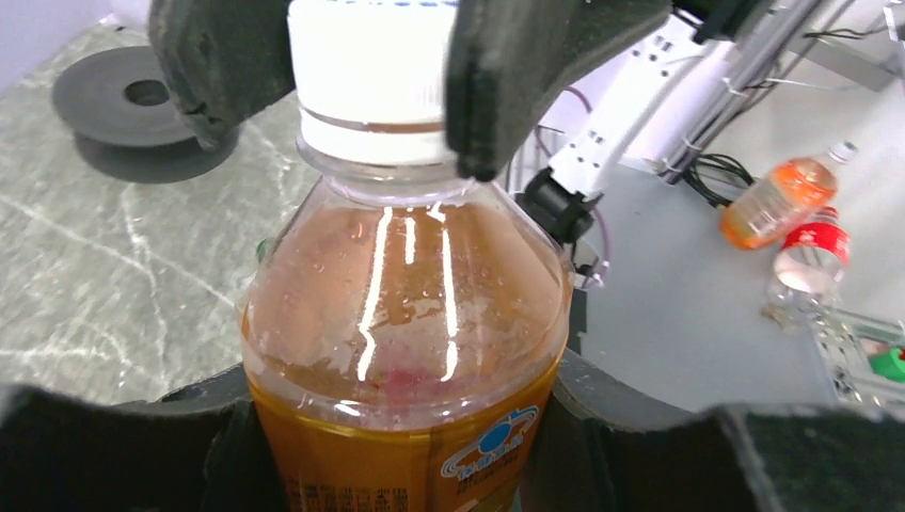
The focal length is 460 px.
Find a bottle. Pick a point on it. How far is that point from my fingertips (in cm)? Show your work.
Where the fingertips would meet: at (432, 313), depth: about 14.9 cm
Bottle: at (796, 187), depth: about 67.4 cm
Forward = object depth - fingertip depth = 67.4 - 14.9 = 52.5 cm
Right of the fingertips: about 51.7 cm
Down from the fingertips: about -12.4 cm
Straight-line distance = sqrt(forward^2 + right^2 + down^2) = sqrt(52.5^2 + 51.7^2 + (-12.4)^2) = 74.7 cm
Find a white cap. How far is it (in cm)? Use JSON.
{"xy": [368, 43], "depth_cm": 5.4}
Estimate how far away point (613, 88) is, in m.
0.47
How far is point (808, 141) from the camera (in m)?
0.92
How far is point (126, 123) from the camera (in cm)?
54.6
